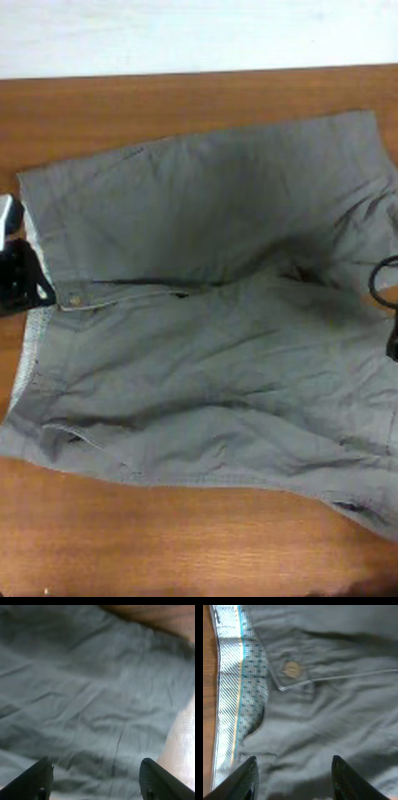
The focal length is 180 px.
the surface at (392, 745) rearward offset from the surface at (211, 744) - 10.9 cm.
straight-line distance the surface at (262, 693) to the surface at (392, 745) - 23.8 cm.
the surface at (246, 639)/the surface at (266, 749) farther from lens - The surface at (266, 749).
direct distance the surface at (246, 639)–the surface at (237, 733) - 9.7 cm.
the surface at (262, 693) camera distance - 18.0 cm.
